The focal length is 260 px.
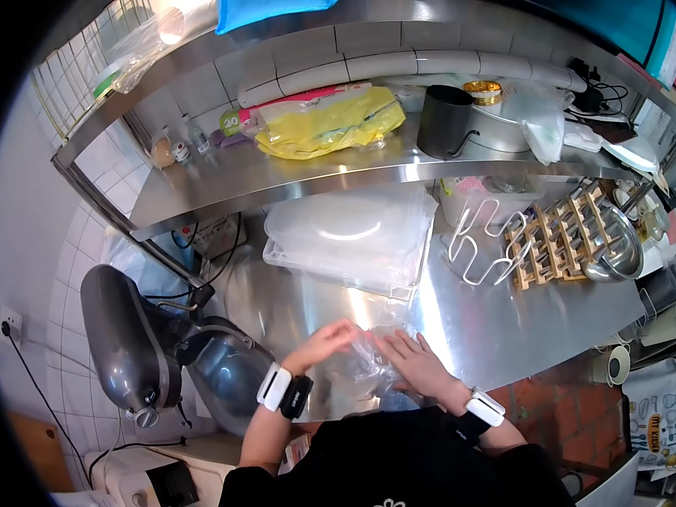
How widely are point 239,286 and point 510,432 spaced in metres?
1.001

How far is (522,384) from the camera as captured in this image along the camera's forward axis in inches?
38.55

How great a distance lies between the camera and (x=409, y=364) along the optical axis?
0.392m

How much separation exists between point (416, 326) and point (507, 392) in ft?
2.068

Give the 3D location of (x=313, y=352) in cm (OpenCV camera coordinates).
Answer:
(-4.1, 15.3, 38.6)

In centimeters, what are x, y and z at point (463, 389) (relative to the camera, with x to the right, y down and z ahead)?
(19.4, 21.7, 33.8)

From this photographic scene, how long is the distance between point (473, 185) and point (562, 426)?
1.439m

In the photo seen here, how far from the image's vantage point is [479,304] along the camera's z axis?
1.960ft

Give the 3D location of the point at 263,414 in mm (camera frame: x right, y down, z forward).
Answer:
(-121, 237, 325)

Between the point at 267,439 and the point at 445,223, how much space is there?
0.663 m

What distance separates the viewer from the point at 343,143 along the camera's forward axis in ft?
1.257

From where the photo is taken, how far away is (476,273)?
615 mm

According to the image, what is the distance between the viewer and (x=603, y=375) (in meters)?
0.561

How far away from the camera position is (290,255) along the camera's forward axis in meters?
0.597

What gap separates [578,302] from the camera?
56.5 centimetres

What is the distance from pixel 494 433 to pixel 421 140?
481 millimetres

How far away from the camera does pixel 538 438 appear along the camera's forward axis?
2.672 feet
